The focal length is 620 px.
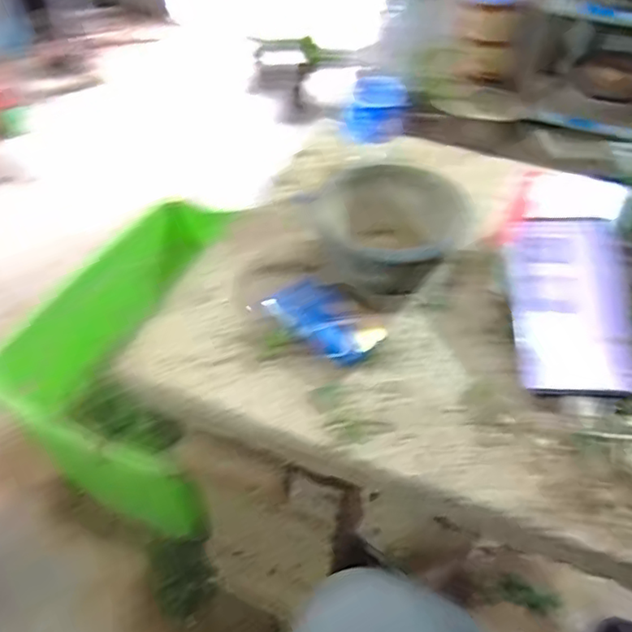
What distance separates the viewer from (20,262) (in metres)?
1.600

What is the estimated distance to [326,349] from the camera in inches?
21.48

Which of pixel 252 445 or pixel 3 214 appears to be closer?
pixel 252 445

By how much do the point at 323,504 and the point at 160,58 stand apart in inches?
89.42

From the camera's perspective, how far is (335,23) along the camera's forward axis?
2416 millimetres

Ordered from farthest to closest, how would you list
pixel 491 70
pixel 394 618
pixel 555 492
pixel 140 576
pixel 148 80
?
pixel 148 80, pixel 491 70, pixel 140 576, pixel 555 492, pixel 394 618

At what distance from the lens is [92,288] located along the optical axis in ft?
3.438

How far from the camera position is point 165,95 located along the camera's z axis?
83.94 inches

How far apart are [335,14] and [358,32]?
0.988 ft

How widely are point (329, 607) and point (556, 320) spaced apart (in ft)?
0.987

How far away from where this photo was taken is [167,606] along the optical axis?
977mm

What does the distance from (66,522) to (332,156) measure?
33.45 inches

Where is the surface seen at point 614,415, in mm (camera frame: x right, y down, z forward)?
(243, 81, 506)

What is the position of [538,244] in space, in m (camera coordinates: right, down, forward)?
(0.199, -0.065, 0.558)

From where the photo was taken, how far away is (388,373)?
0.541 meters

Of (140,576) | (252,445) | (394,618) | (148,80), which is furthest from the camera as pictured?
(148,80)

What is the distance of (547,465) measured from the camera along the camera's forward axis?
484 millimetres

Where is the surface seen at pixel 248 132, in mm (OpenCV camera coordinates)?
(-237, -641, 2172)

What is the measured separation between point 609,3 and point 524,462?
181.3cm

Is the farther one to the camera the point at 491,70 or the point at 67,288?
the point at 491,70

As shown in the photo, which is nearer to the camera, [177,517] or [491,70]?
[177,517]

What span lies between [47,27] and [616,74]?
1992 mm

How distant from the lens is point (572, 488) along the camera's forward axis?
47.2 cm
